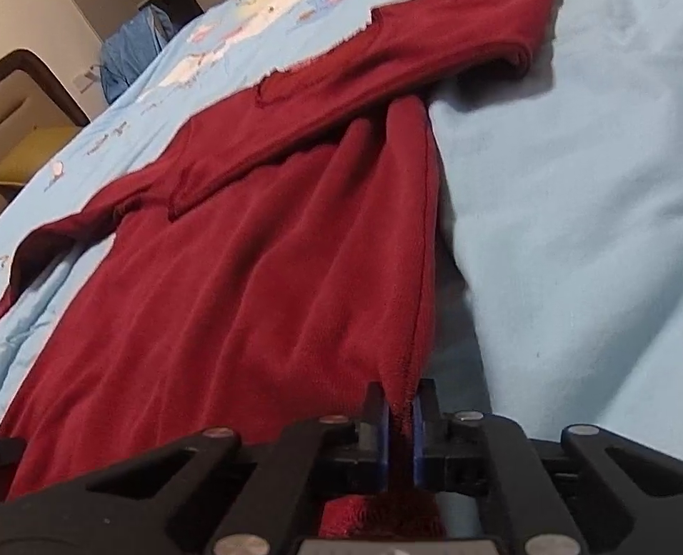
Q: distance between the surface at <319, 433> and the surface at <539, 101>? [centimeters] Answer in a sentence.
A straight line from the surface at <319, 433> to the surface at <539, 101> would be 24.0 centimeters long.
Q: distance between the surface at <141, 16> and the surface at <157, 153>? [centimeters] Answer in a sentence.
A straight line from the surface at <141, 16> to the surface at <157, 153> would be 243.8 centimeters long.
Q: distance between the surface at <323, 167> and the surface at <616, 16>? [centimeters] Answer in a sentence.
A straight line from the surface at <323, 167> to the surface at <616, 16> would be 22.4 centimeters long.
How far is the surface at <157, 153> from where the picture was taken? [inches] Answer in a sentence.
The surface at <157, 153> has a depth from the camera of 26.7 inches.
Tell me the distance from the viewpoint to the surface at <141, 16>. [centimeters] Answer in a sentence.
Relative to the camera, the surface at <141, 16> sits at a depth of 255.8 centimeters.
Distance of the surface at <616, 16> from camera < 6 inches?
No
